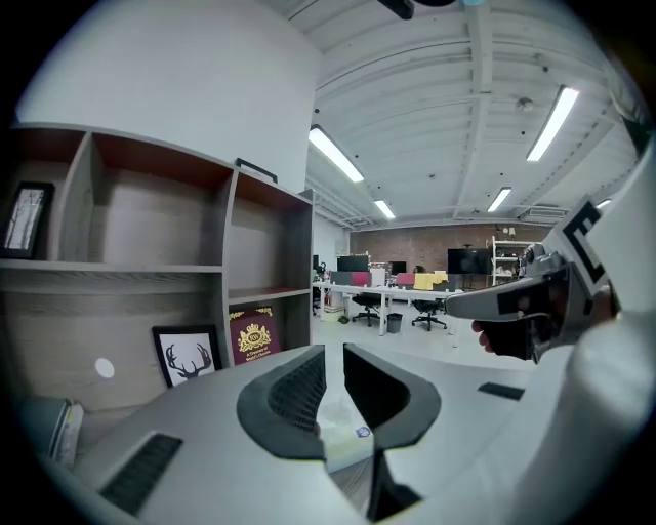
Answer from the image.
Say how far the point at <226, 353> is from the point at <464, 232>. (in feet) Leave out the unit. 18.6
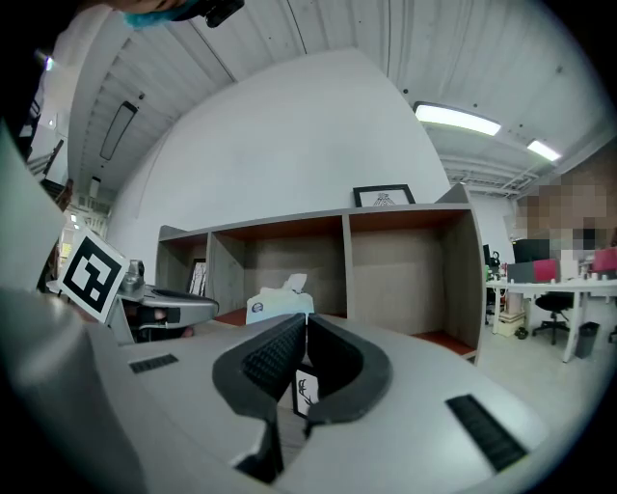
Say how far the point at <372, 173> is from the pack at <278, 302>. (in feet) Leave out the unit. 1.3
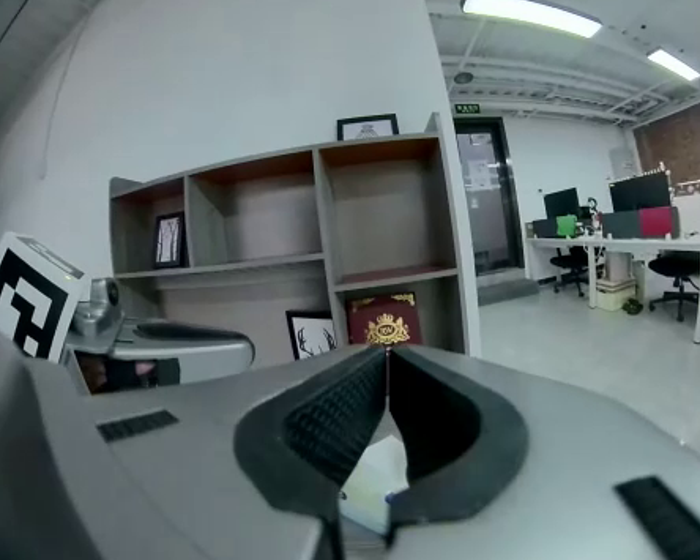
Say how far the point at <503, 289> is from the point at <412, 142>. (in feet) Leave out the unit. 10.4
